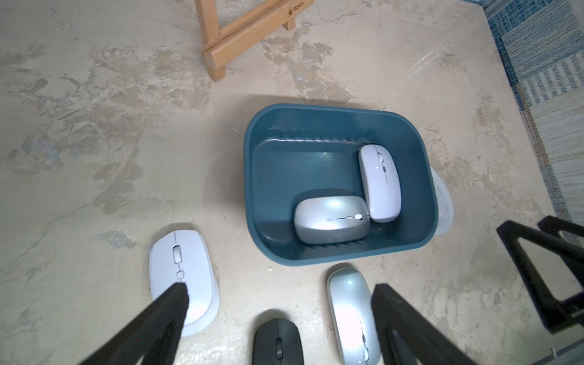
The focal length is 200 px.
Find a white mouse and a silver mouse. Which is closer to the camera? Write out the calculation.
White mouse: at (380, 183), depth ≈ 28.9 cm
Silver mouse: at (331, 219), depth ≈ 25.8 cm
Compare the depths: 25.8 < 28.9
Answer: silver mouse
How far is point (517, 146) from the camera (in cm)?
44.0
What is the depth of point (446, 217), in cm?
32.5
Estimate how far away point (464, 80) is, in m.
0.436
